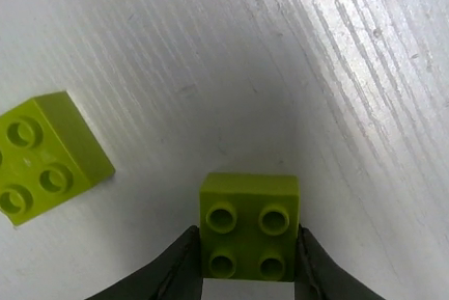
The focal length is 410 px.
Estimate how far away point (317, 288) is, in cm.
9.0
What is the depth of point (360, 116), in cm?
13.5
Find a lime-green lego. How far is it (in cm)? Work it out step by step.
Position in the image: (37, 156)
Endpoints: (8, 112), (61, 203)
Apparent size = √((61 − 8)² + (203 − 112)²) = 105 px
Real size ≈ 3.1 cm
Depth = focal length × real size ÷ apparent size = 410 × 3.1 ÷ 105 = 12.1 cm
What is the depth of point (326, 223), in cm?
14.8
